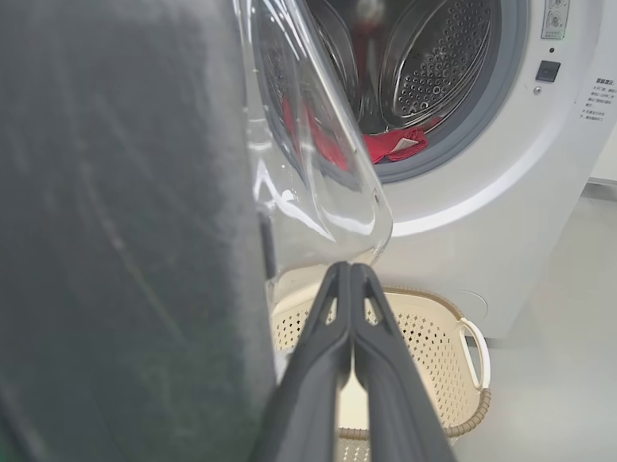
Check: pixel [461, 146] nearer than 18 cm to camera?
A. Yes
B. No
B

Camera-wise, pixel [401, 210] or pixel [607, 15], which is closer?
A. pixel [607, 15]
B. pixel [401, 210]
A

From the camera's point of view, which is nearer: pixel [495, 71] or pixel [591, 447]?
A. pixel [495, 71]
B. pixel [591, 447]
A

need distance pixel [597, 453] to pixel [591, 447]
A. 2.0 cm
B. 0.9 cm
B

